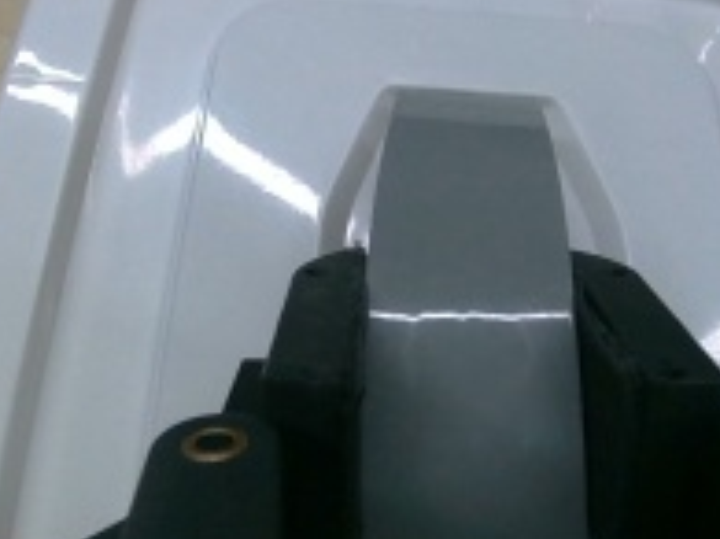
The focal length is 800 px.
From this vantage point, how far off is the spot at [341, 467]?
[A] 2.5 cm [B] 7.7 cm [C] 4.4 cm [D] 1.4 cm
B
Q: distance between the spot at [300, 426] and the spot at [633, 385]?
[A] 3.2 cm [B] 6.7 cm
A
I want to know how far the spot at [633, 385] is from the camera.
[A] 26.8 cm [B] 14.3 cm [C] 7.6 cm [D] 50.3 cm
C
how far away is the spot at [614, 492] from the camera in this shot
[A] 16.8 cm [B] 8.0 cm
B
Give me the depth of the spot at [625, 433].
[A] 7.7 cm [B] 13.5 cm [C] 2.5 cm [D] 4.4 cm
A
